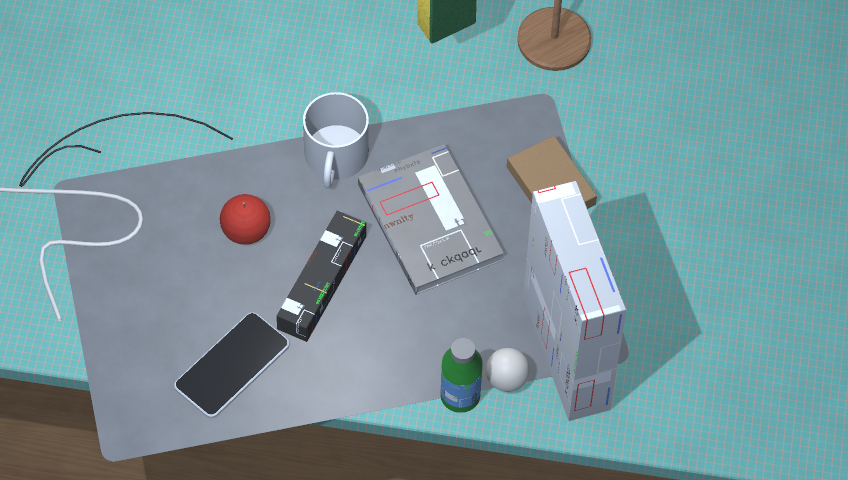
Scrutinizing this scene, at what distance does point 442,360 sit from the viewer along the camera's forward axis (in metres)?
3.466

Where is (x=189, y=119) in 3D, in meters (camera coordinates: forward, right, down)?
(3.747, -0.321, -0.165)

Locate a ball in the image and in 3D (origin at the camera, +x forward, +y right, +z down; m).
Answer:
[507, 369], at (3.502, 0.107, 0.166)

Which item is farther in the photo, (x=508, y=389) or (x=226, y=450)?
(x=226, y=450)

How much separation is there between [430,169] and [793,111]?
513 mm

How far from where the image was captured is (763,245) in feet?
12.018

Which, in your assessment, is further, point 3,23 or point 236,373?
point 3,23

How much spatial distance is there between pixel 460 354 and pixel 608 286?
22.7 cm

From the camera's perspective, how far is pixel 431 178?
12.089 ft

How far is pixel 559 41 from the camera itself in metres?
3.808

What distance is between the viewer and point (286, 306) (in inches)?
140.20

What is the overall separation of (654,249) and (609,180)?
0.399 feet

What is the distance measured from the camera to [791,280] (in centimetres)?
363.6

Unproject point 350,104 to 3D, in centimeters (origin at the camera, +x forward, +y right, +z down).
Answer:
(369.1, -9.9, -18.3)

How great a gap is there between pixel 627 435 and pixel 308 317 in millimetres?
439

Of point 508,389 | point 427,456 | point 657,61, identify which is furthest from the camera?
point 427,456

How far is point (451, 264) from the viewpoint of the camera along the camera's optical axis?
361.8 centimetres

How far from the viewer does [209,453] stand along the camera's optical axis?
13.717ft
